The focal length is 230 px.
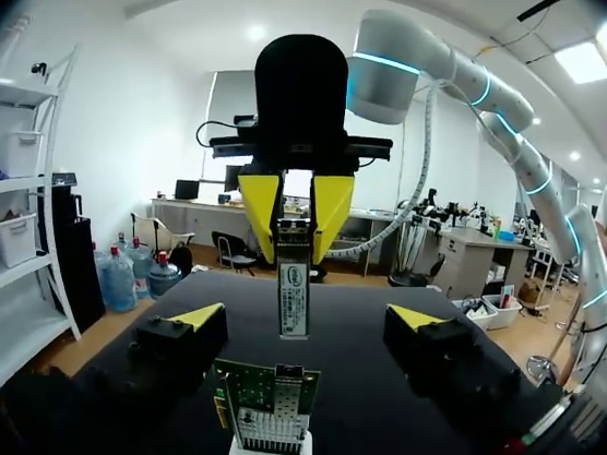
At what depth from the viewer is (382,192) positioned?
110.91 inches

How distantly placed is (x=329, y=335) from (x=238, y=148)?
33.6cm

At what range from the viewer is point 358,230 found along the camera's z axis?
9.123ft

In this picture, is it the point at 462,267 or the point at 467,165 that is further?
the point at 467,165

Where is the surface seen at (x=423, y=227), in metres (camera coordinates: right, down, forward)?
(1.234, 0.004, 2.149)

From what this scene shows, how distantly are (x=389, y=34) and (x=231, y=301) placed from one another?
1.751 feet

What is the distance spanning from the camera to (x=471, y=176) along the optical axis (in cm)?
257.6

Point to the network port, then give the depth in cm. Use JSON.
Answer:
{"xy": [270, 392], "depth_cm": 11.6}

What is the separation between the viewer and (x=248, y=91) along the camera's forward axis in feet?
8.721

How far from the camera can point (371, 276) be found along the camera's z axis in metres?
2.725

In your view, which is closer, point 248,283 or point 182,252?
point 248,283

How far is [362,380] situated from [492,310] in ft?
6.284

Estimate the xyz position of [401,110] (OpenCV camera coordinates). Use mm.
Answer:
(131, -156, 259)

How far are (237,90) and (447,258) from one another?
319.8 cm

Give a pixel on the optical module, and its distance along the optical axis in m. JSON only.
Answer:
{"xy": [294, 285], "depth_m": 0.098}

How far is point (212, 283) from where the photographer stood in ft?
1.690

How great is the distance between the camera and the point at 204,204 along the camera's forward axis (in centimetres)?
223.4

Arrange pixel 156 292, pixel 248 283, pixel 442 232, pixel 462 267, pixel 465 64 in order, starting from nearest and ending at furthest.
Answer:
pixel 465 64, pixel 248 283, pixel 156 292, pixel 462 267, pixel 442 232

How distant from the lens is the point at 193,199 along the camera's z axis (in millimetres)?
2462
